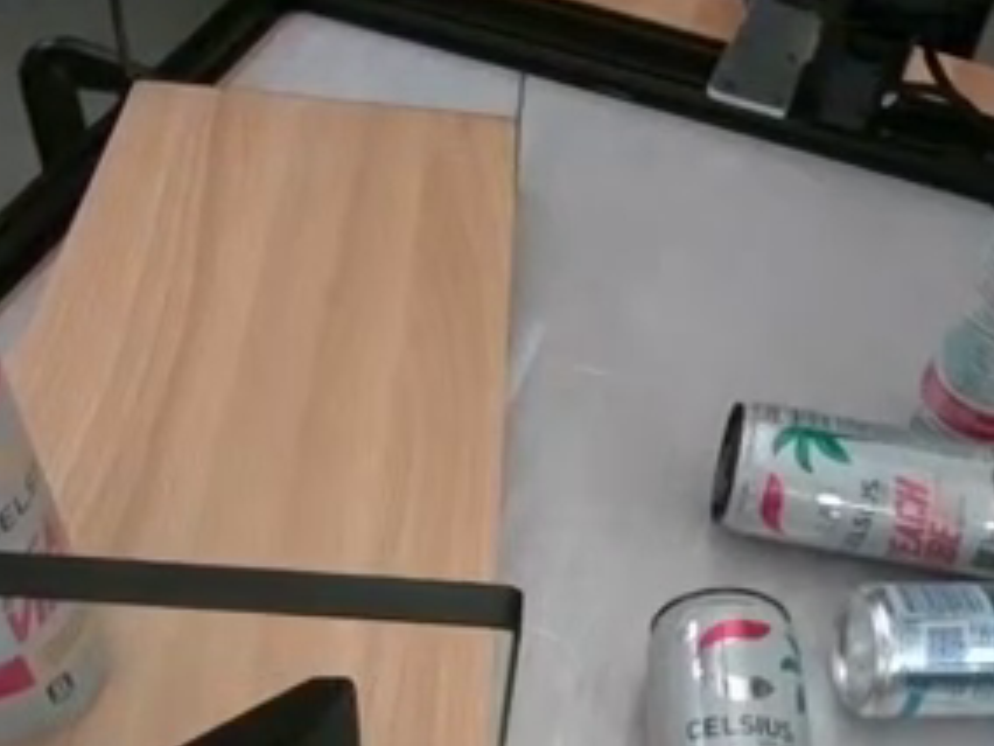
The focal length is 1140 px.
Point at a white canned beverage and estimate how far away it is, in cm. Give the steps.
Location: (848, 485)
Opposite edges: (895, 559), (918, 435)
Size in the image = √((918 - 895)² + (559 - 435)²) = 126 px
True size ≈ 5.3 cm
Distance from the camera = focal length × true size / size in the image = 1140 × 5.3 / 126 = 48.0 cm
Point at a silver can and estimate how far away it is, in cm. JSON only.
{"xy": [957, 649], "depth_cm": 42.8}
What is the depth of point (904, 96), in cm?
73.8
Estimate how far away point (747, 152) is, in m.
0.700
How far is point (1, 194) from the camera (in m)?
1.812
